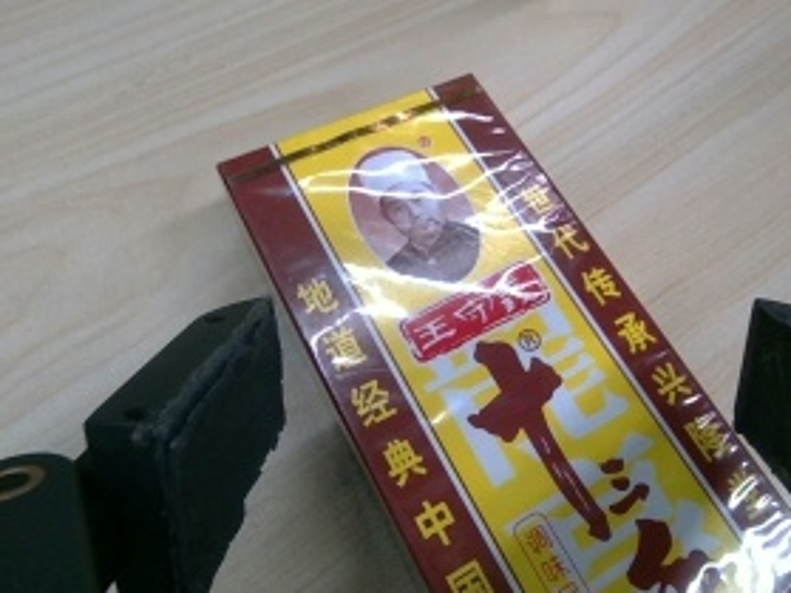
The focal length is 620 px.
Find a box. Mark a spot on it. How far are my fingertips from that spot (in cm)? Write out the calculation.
Where the fingertips would meet: pixel (512, 330), depth ≈ 11.2 cm
Box: pixel (591, 514), depth ≈ 9.6 cm
Ahead = object depth − fingertip depth = 9.6 − 11.2 = -1.6 cm
Right of the fingertips ≈ 1.1 cm
Down from the fingertips ≈ 2.8 cm
Total distance = √(ahead² + right² + down²) = √((-1.6)² + 1.1² + 2.8²) = 3.4 cm
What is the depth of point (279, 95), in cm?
15.8
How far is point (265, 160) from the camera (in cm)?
12.1
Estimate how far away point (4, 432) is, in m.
0.117
